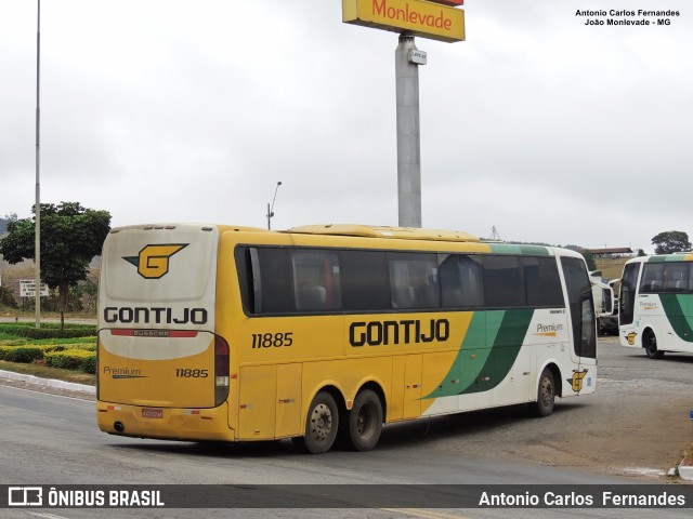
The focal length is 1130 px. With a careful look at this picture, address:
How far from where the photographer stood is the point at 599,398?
2455 centimetres

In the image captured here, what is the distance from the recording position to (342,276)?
1634 cm

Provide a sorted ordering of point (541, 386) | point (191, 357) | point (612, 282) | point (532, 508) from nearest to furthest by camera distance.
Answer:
point (532, 508), point (191, 357), point (541, 386), point (612, 282)

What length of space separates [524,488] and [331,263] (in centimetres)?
463

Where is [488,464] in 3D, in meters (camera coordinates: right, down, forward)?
(1.99, 2.86, 15.74)

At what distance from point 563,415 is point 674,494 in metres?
8.58

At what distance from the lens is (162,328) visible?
579 inches

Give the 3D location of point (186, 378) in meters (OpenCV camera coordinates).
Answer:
(-2.04, 1.53, 14.45)

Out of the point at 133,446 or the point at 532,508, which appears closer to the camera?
the point at 532,508

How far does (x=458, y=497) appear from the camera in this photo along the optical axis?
39.5ft

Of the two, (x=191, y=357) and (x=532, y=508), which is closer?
(x=532, y=508)

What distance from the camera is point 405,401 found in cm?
1764

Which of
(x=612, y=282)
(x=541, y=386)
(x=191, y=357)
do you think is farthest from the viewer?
(x=612, y=282)

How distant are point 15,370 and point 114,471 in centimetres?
1784

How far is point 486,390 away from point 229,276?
694cm

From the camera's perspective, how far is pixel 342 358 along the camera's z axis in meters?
16.2

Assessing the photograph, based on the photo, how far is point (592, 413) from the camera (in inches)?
864

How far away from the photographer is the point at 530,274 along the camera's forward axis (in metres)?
21.2

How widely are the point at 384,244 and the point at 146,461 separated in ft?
17.8

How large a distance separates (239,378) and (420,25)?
2380cm

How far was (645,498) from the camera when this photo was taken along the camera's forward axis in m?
12.9

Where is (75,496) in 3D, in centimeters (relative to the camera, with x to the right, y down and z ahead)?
(-262, 229, 1090)

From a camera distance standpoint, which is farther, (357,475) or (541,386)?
(541,386)
